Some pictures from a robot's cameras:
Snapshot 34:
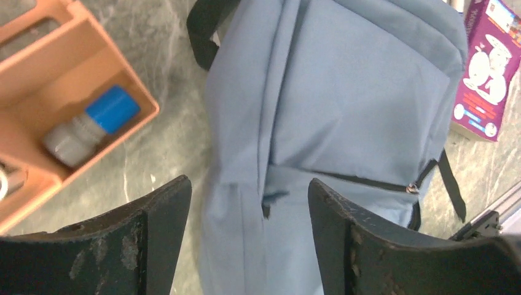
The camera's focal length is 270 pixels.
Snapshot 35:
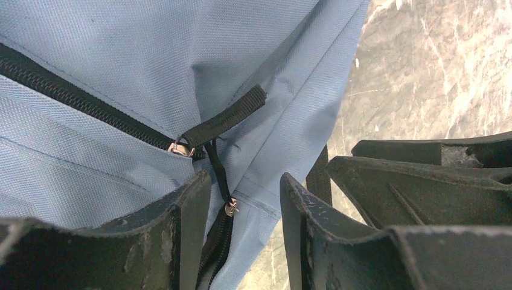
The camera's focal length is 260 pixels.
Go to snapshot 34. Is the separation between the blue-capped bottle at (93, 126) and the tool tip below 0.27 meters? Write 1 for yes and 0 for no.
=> 1
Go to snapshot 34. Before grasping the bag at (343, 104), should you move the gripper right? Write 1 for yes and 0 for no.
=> 1
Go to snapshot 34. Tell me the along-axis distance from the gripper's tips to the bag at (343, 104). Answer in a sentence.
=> Projected onto the approach axis, the distance from the fingertips to the bag at (343, 104) comes to 0.112 meters.
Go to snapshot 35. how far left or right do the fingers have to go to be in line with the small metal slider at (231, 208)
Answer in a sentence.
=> The lateral offset of the small metal slider at (231, 208) from the gripper fingertips is 0.009 meters left.
